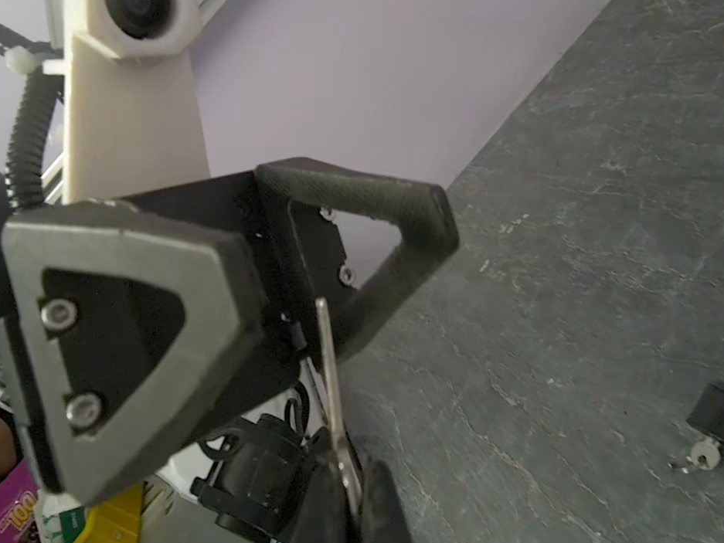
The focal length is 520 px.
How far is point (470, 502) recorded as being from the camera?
45.3cm

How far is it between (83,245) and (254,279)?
0.045 m

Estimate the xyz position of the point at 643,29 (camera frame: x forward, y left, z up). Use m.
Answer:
(0.603, -0.337, 0.273)

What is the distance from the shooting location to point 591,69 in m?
0.637

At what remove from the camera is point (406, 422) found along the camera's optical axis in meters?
0.549

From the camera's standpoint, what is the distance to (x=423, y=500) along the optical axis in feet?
1.595

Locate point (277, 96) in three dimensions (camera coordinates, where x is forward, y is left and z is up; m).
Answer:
(0.665, 0.112, 0.220)

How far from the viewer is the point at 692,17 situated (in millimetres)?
558

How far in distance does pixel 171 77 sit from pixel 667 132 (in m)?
0.498

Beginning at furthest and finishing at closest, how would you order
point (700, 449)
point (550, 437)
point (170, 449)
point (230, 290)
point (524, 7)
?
point (524, 7) > point (550, 437) > point (700, 449) > point (170, 449) > point (230, 290)

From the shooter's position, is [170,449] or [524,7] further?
[524,7]

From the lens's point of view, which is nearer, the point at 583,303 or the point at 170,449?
the point at 170,449

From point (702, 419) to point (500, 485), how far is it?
6.14 inches

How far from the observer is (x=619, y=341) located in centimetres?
43.0

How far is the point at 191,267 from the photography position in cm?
8.8

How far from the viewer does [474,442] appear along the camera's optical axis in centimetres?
48.0

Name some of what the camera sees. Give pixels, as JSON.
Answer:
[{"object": "small silver metal key", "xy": [331, 385]}]

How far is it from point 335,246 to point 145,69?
0.263 ft
